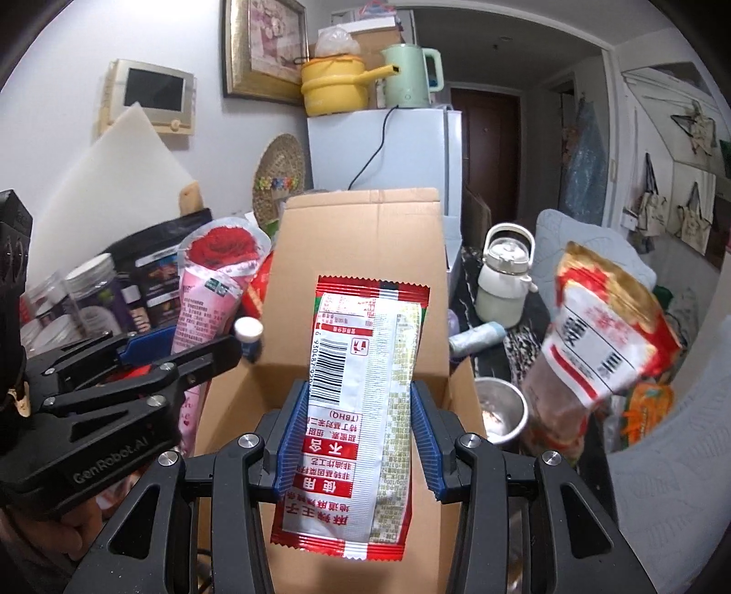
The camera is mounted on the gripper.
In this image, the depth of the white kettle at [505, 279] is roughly 44 cm.
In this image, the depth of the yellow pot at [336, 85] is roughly 67 cm.
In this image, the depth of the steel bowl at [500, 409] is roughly 32 cm.
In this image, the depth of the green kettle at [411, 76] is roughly 65 cm.
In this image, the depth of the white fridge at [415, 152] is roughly 78 cm.
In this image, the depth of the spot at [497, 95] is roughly 244 cm.
